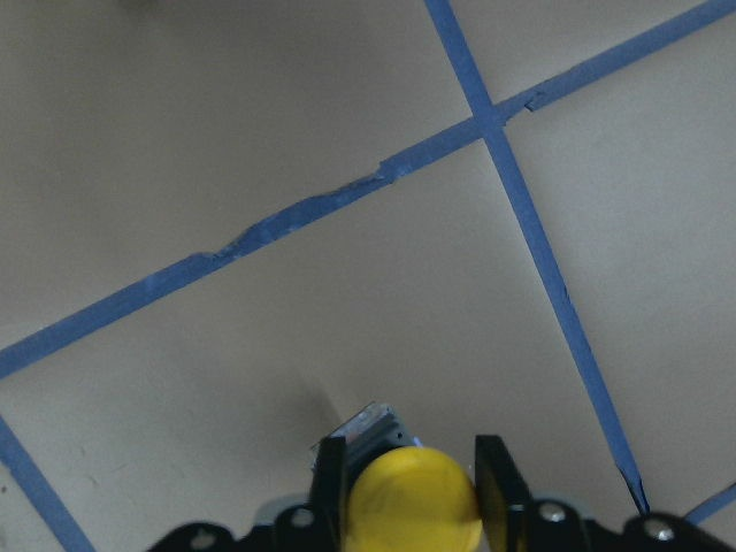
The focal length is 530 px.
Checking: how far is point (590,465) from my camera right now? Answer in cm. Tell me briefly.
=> Along the camera's viewing axis, point (590,465) is 27.0 cm out.
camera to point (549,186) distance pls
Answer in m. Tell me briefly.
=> The range from the camera to point (549,186) is 0.244 m.
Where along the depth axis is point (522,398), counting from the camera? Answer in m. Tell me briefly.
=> Point (522,398) is at a depth of 0.257 m.
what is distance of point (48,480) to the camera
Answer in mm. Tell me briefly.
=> Point (48,480) appears at a camera distance of 219 mm.
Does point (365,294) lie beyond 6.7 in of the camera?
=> yep
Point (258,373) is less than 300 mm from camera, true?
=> yep
